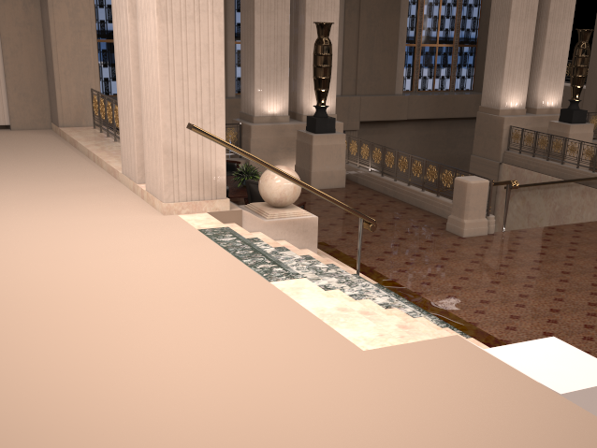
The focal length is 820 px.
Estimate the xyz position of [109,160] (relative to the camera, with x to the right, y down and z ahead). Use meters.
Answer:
(-2.47, -0.81, 11.20)

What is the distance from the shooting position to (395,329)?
20.3 feet

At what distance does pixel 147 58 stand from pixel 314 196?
610 cm

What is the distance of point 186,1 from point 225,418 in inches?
206

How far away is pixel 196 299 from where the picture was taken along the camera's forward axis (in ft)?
20.8

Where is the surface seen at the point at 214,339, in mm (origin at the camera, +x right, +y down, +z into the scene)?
(-568, 781, 5546)

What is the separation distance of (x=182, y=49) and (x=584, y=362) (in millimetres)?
5069

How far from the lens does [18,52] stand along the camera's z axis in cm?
1408

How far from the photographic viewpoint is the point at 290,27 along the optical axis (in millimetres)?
16714

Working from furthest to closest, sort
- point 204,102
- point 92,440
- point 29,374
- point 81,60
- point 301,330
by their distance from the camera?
point 81,60
point 204,102
point 301,330
point 29,374
point 92,440

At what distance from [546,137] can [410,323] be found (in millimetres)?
12134

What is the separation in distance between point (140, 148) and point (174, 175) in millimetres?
1055

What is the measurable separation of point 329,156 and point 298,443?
36.8ft

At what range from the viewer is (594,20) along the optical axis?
93.5 ft

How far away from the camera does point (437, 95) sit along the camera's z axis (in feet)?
83.4

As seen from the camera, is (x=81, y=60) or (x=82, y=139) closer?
(x=82, y=139)

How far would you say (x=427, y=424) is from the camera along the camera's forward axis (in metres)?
4.42

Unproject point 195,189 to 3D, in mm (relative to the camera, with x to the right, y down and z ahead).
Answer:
(-1099, -354, 8996)

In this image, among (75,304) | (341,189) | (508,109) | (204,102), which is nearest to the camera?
(75,304)

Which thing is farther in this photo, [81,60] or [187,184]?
[81,60]

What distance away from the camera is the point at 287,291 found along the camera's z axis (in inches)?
259

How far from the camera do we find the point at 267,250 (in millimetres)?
8217

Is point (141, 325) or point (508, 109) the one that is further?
point (508, 109)
